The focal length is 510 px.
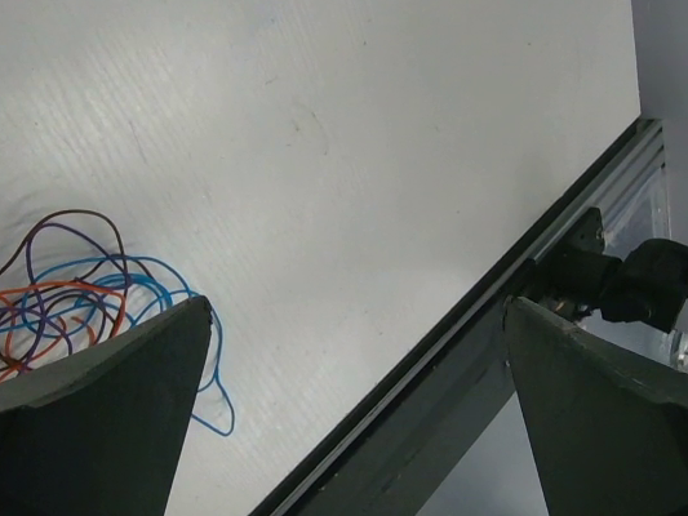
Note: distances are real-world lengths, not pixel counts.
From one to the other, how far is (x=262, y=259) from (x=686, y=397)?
0.979 ft

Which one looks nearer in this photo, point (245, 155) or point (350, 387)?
point (245, 155)

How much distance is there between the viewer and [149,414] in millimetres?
108

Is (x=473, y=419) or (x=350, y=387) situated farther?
(x=473, y=419)

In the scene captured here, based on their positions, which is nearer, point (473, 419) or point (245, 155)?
point (245, 155)

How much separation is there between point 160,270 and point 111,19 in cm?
14.0

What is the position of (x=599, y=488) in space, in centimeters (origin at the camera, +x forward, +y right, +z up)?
(8.9, 4.6, -4.1)

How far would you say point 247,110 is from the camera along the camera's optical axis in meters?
0.32

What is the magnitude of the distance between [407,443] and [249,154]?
31.5 cm

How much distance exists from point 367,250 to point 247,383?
0.450 feet

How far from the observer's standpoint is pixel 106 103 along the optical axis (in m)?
0.27

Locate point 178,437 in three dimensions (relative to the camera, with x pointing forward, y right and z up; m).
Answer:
(0.126, -0.041, -0.044)

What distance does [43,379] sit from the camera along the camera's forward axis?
0.287ft

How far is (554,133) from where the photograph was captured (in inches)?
21.47

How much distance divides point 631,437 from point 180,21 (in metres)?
0.30

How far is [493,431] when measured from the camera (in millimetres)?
579

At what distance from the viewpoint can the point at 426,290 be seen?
1.523 feet

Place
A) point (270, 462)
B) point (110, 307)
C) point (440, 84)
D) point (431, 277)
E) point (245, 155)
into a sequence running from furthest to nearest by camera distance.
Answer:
1. point (431, 277)
2. point (440, 84)
3. point (270, 462)
4. point (245, 155)
5. point (110, 307)

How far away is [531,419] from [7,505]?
0.11m

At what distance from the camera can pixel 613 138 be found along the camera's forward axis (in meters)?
0.63

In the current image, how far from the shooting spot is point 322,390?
0.41 m

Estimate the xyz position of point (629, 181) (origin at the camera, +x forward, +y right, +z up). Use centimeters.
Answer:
(67.9, 39.3, 10.6)

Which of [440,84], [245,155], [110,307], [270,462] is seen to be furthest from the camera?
[440,84]
